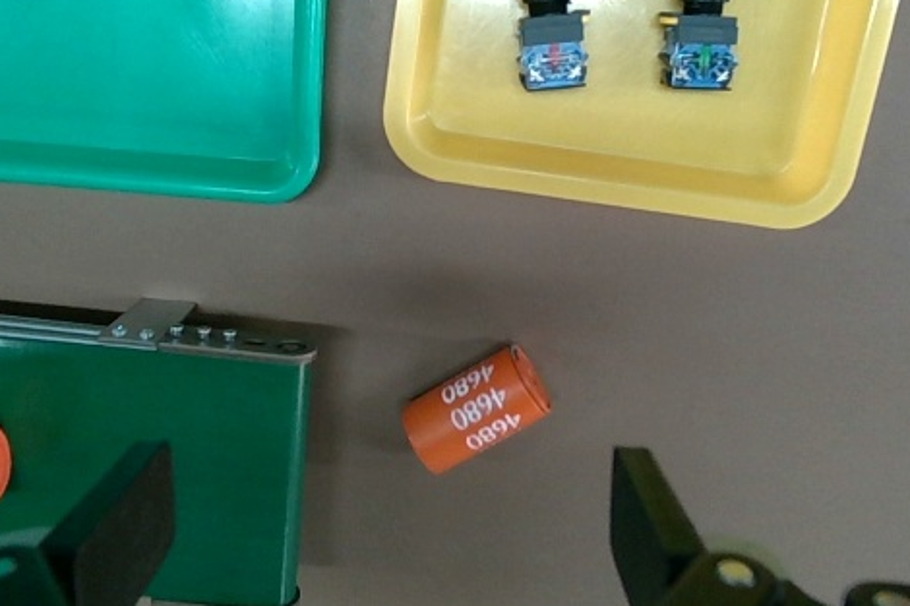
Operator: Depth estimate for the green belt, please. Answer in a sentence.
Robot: It's roughly 41.0 cm from the lens.
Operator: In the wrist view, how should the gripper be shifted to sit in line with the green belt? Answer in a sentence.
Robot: Translate 10.1 cm left and 12.1 cm down.
